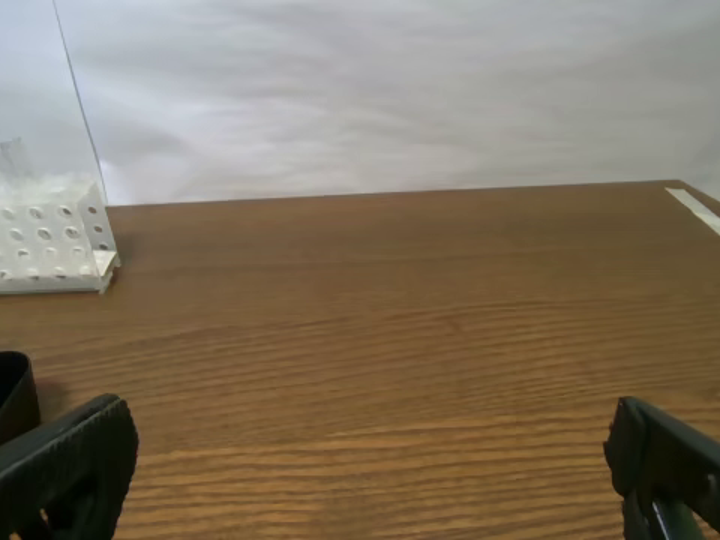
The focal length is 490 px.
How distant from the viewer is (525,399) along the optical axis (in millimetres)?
341

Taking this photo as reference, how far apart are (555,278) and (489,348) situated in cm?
13.6

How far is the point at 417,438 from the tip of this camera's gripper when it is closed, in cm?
22.8

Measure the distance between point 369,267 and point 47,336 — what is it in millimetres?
282

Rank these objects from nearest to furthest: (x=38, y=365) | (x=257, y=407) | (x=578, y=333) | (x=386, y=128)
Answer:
1. (x=257, y=407)
2. (x=38, y=365)
3. (x=578, y=333)
4. (x=386, y=128)

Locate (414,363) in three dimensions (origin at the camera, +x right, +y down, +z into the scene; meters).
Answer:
(0.042, 0.071, 0.372)

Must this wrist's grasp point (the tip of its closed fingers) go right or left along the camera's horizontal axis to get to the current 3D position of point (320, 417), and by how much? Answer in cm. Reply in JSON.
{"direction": "left", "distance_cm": 2.9}

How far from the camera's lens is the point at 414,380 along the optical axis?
356mm

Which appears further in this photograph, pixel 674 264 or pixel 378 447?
pixel 674 264

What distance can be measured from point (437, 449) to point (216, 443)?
0.454 feet

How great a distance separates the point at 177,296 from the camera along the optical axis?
446 millimetres

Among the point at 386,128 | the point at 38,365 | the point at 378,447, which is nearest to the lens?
the point at 378,447

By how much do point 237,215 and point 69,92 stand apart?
8.52 inches

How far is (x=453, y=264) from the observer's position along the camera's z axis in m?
0.496

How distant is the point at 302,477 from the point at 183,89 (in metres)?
0.444

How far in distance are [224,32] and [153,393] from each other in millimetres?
383

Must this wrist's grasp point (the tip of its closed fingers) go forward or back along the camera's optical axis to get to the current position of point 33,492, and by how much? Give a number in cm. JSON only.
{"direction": "back", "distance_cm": 2.7}

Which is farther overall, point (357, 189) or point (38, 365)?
point (357, 189)

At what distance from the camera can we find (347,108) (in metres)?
0.584

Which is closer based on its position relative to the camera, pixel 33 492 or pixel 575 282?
pixel 33 492

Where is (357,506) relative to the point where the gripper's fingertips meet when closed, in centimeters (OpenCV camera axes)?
(-0.3, 10.0, 17.3)

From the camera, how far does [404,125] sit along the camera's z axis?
1.980 ft

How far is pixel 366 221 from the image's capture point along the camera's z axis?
0.577 metres

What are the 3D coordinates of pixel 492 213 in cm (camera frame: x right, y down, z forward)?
(16.3, -6.9, 60.1)

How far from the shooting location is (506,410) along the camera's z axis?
0.332 meters

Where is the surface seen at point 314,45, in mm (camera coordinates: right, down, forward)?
(-50, -247, 542)

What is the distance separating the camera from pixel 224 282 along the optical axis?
46.5 cm
